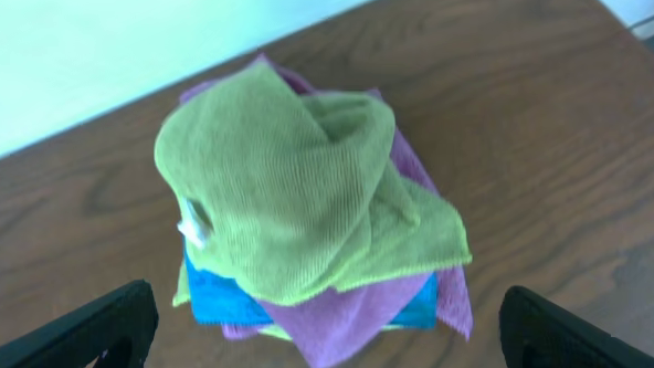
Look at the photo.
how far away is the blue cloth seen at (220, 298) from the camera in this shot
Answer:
about 26.4 cm
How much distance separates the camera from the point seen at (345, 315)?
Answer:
about 23.5 cm
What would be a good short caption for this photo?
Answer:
Colourful cloths heaped on wood
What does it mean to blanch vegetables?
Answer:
Boil briefly, then chill in ice water
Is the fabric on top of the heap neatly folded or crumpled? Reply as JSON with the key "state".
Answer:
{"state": "crumpled"}
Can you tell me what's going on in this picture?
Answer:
A loose pile of green, purple and blue cloths lies on a dark brown wood-grain surface. A small white tag sticks out at the left of the pile, and two black gripper tips show at the bottom corners.
